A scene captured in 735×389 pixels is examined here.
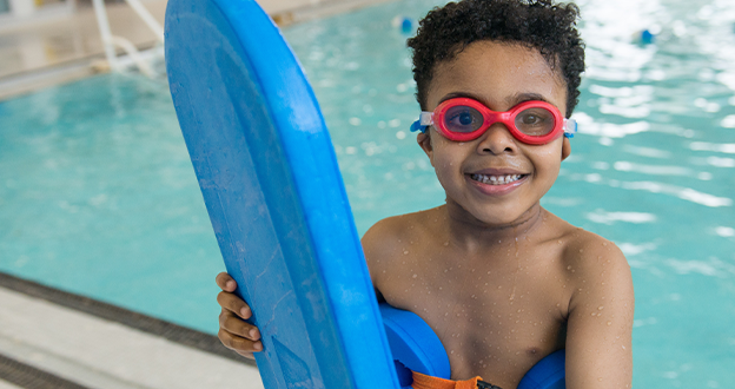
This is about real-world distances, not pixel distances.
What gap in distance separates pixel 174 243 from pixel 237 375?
203 cm

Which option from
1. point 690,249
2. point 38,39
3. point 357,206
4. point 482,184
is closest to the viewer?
point 482,184

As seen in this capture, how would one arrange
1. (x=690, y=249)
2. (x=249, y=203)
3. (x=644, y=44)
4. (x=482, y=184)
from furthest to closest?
(x=644, y=44) → (x=690, y=249) → (x=482, y=184) → (x=249, y=203)

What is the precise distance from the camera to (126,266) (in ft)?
14.2

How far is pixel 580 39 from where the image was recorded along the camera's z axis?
1.15m

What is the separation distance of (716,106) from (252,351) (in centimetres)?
606

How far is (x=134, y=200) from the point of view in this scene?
518 cm

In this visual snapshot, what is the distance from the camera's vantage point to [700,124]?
232 inches

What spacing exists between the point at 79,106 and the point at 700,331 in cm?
600

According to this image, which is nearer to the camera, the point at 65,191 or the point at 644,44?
the point at 65,191

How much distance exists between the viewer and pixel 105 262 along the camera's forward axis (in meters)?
4.39

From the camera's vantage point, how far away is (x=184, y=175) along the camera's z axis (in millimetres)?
5549

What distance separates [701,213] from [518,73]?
12.8 ft

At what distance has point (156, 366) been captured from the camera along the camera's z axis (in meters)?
2.83

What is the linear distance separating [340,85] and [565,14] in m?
6.52

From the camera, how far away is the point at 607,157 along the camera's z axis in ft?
17.9

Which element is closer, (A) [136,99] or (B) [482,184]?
(B) [482,184]

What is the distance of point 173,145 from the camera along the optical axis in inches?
242

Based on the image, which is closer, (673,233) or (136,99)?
(673,233)

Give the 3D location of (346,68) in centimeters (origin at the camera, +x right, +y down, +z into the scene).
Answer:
(-22, -137, 816)

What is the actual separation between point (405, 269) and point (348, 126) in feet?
16.9

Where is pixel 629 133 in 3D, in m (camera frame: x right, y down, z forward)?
(2.10, -0.48, 5.88)

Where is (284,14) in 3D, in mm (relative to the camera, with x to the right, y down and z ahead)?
(-1135, -2458, 10293)
